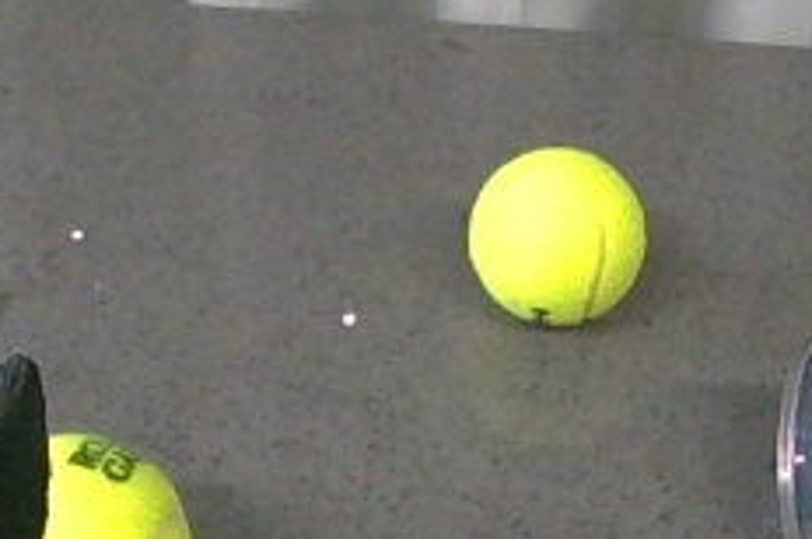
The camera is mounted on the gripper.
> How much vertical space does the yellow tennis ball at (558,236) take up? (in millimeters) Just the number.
61
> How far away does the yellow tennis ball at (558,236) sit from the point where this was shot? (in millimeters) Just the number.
505
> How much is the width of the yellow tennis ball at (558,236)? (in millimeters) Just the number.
65
